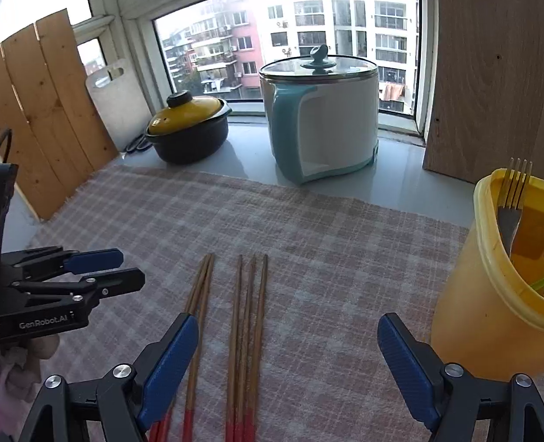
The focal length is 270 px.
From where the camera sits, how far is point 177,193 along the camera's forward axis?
0.403 metres

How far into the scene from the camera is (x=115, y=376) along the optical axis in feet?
0.213

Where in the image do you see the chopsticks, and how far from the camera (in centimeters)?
[246,363], 20.3 centimeters

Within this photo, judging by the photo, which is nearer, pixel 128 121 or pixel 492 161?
pixel 492 161

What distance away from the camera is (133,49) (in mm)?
530

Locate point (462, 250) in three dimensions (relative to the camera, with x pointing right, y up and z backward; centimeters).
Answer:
(13.9, -1.9, -15.9)

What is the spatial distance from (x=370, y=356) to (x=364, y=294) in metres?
0.061

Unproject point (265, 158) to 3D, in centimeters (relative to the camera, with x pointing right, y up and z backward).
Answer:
(-1.1, 10.5, -44.0)

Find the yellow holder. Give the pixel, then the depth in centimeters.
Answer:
[511, 324], 8.2 centimeters

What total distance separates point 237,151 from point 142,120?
0.366 meters

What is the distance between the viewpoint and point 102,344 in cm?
23.3

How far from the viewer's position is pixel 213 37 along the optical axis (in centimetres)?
51.6

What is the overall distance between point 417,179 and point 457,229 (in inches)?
4.25

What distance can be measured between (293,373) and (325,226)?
0.552ft

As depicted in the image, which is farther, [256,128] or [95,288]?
[256,128]

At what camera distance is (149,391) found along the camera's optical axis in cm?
6.3

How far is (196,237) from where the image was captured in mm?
325

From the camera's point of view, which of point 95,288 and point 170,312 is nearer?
point 95,288

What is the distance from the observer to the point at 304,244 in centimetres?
29.0
